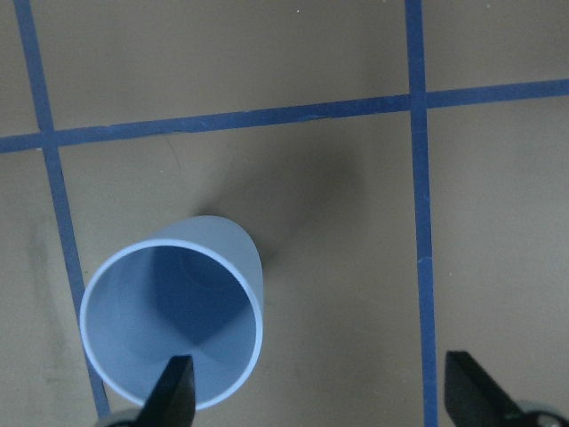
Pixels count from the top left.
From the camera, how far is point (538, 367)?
Seen from the camera, point (538, 367) lies at a depth of 28.4 cm.

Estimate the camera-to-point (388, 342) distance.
The distance from the camera to point (388, 342) is 28.3 cm.

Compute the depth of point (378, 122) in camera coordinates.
From the lens, point (378, 122) is about 25.3 cm away.

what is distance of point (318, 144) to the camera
Measured from the camera, point (318, 144) is 25.7 cm away.

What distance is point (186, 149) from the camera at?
Point (186, 149) has a depth from the camera of 26.0 cm.

